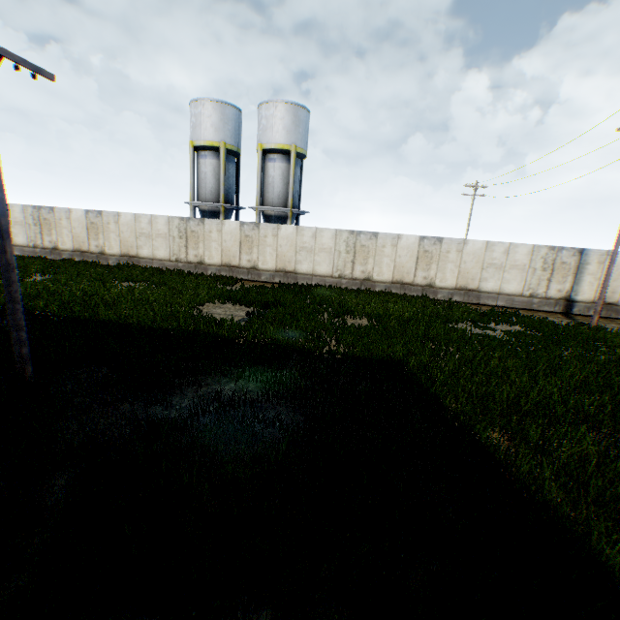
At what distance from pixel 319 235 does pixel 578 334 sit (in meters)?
13.3

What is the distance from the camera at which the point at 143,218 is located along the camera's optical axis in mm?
20547

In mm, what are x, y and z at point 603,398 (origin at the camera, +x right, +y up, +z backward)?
(6975, -2110, -7379)

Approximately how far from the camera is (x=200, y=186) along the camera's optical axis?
25.8m

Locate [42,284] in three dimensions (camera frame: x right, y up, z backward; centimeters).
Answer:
(-1180, 113, -1366)

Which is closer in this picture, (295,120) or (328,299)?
(328,299)

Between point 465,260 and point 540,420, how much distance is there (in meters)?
14.0

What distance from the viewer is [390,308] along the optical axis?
14.5 metres

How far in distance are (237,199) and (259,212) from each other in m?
4.59

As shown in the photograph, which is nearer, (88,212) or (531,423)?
(531,423)

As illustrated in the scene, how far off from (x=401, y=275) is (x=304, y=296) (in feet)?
23.7

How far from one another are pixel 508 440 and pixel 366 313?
7999 millimetres

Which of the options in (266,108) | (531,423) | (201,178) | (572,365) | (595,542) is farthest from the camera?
(201,178)

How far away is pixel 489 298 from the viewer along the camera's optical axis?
18219 mm

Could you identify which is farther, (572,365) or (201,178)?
(201,178)

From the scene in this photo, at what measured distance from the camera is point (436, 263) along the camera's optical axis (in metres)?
18.3

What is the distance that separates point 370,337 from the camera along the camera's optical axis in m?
10.3

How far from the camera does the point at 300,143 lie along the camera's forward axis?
79.2 ft

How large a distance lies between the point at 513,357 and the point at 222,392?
8799 millimetres

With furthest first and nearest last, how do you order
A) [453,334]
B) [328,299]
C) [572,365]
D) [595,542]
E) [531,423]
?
1. [328,299]
2. [453,334]
3. [572,365]
4. [531,423]
5. [595,542]

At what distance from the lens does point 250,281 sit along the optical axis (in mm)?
20625

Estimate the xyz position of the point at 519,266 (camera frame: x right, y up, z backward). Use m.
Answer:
(11.91, 2.45, -17.61)

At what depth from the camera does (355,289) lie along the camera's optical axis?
1894 cm
